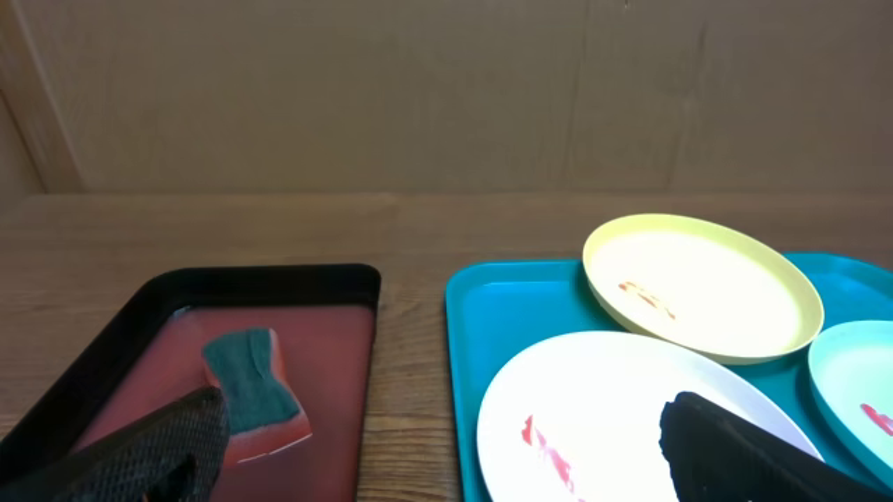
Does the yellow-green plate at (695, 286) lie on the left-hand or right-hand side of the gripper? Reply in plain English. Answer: In the photo, the yellow-green plate at (695, 286) is found to the right of the gripper.
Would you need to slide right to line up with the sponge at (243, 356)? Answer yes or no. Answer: No
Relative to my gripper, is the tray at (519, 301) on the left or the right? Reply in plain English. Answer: To grasp the tray at (519, 301), the jaws have to slide right.
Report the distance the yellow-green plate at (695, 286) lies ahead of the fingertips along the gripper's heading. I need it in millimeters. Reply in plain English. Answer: Along where the gripper points, the separation between its tips and the yellow-green plate at (695, 286) is 277mm.
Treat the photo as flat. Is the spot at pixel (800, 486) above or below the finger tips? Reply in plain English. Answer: The spot at pixel (800, 486) appears below the finger tips in the photo.
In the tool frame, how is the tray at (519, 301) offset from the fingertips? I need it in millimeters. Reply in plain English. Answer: Measured from the fingertips in the gripper frame, the tray at (519, 301) lies 63mm to the right, 142mm down and 268mm forward.
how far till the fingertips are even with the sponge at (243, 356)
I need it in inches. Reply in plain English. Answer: Along where the gripper points, the separation between its tips and the sponge at (243, 356) is 6.5in.
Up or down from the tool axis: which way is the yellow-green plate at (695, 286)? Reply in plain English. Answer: In the tool frame, pointing straight at the yellow-green plate at (695, 286) requires the gripper to move down.
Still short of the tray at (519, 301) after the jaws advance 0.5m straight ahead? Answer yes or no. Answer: No
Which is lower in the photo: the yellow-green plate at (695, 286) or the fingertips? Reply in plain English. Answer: The fingertips are lower in the photo.
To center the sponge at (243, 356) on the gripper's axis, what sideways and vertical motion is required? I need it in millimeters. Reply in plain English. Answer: In the gripper's own frame, pointing the fingers straight at the sponge at (243, 356) calls for a shift of 135mm to the left and 120mm down.
